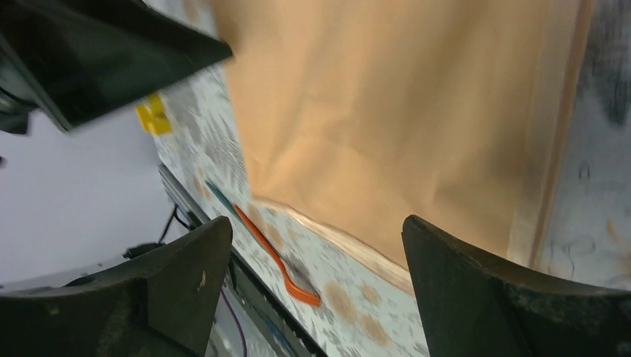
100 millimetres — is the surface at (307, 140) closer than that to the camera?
no

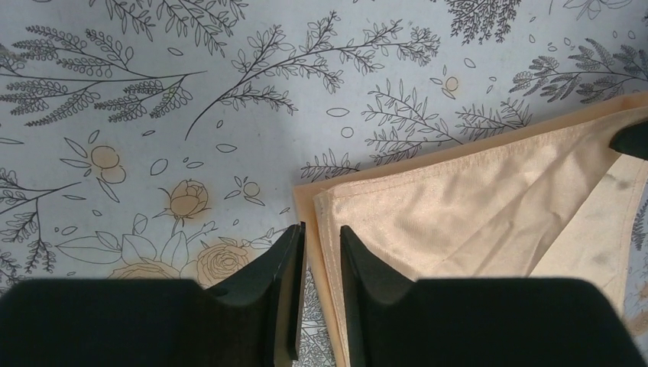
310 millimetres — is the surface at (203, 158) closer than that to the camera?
yes

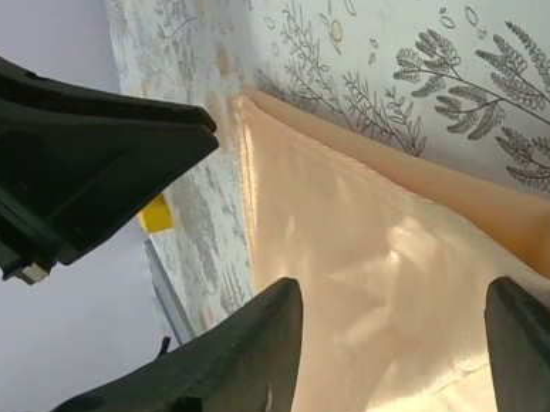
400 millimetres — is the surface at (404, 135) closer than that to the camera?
yes

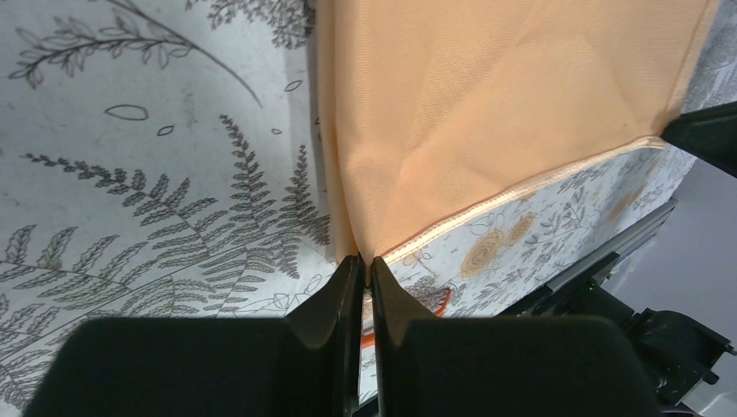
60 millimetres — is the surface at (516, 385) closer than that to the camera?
yes

